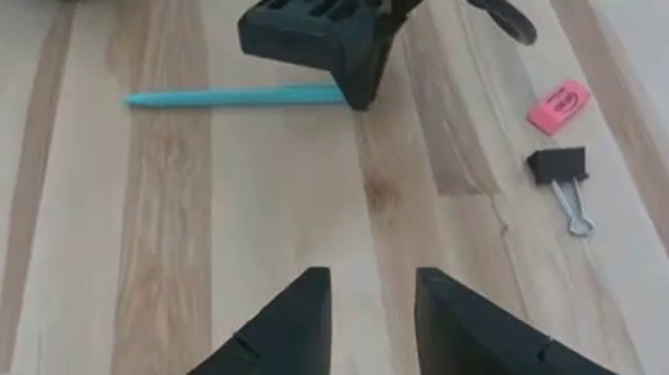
Input: State the distance between the gripper fingertips and the black binder clip at pixel x=558, y=170. Roughly is fine.
Output: 28 centimetres.
Input: Which way to the pink eraser at pixel x=567, y=99 from the tool tip, left or right?
Output: Looks like right.
Input: Does the TCP fall short of the pink eraser at pixel x=567, y=99 after 15 centimetres along its heading?
Output: Yes.
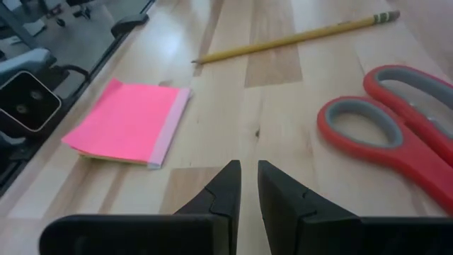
Input: State the distance between the gripper fingertips and the scissors at pixel x=417, y=152. Roughly is fine.
Output: 8 centimetres.
